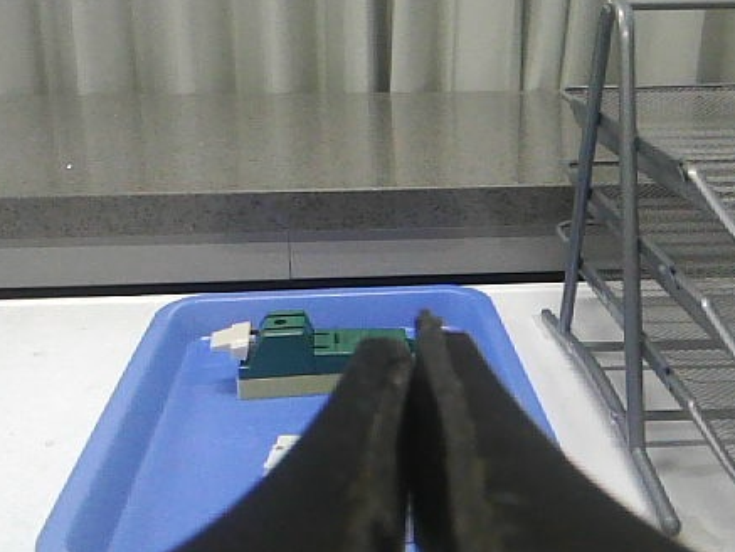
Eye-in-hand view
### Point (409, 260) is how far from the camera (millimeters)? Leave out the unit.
776

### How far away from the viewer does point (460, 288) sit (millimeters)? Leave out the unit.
695

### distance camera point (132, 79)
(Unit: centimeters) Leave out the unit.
130.7

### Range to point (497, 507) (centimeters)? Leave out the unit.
7.3

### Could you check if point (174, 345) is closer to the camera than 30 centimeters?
No

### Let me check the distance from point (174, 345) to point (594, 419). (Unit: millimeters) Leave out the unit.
314

